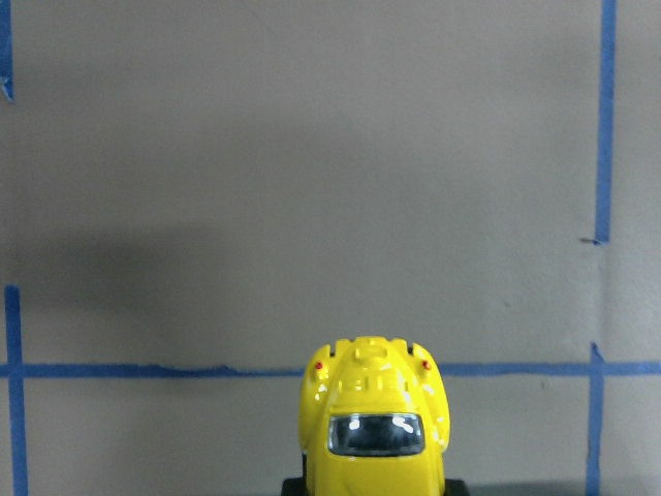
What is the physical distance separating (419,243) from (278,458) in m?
0.176

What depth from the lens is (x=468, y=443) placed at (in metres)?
0.330

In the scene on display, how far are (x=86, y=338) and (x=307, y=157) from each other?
0.191m

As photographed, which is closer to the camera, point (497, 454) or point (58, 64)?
point (58, 64)

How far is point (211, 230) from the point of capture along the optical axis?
318 millimetres

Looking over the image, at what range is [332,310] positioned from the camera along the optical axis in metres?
0.323

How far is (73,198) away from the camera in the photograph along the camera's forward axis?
1.032 ft

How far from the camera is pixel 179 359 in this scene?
1.057ft

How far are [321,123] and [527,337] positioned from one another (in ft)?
0.660

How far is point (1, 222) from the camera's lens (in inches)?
12.37

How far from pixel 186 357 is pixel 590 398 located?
0.916 feet

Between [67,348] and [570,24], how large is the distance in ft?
1.310

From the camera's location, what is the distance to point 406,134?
0.317 metres

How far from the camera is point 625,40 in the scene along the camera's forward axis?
1.041ft

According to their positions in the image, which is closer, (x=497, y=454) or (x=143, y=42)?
(x=143, y=42)

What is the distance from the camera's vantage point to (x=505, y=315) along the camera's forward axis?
1.069 feet

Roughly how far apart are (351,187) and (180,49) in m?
0.143

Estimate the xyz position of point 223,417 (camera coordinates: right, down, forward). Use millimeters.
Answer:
(-74, 117, 325)

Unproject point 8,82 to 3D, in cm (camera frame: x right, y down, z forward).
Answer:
(-21.0, -10.7, 30.9)

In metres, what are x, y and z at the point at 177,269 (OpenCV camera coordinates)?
(-0.103, 0.015, 0.319)
